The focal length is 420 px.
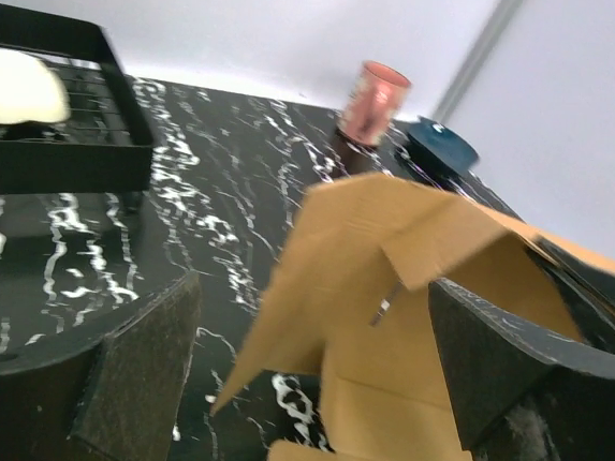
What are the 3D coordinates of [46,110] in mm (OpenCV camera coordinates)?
(-255, -117, 416)

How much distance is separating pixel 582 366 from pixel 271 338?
0.746 feet

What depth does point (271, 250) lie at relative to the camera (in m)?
0.439

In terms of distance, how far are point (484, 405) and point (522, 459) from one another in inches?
0.60

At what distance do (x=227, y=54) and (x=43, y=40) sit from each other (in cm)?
25.3

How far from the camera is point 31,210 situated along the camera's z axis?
36.7 centimetres

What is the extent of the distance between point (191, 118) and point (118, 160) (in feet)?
0.790

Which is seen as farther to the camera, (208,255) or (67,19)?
(67,19)

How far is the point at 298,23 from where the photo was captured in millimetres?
683

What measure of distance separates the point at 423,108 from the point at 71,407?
97.9cm

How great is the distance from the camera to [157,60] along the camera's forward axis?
637 millimetres

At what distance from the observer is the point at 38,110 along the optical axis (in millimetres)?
410

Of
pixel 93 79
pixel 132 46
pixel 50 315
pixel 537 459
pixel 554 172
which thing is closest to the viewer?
pixel 537 459

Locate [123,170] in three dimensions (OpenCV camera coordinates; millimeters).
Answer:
(-160, -52, 370)

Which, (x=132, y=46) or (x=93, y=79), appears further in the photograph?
(x=132, y=46)

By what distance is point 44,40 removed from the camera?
1.697ft

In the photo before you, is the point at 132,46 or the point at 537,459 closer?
the point at 537,459

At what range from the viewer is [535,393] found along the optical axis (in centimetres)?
7.5

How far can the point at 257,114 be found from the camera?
66.5 cm

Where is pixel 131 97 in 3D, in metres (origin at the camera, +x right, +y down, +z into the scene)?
(-0.180, -0.137, 0.434)

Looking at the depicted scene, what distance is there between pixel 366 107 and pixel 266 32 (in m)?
0.201

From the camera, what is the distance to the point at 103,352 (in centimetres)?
7.8

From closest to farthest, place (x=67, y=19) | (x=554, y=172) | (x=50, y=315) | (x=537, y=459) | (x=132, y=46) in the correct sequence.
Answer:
(x=537, y=459), (x=50, y=315), (x=67, y=19), (x=132, y=46), (x=554, y=172)
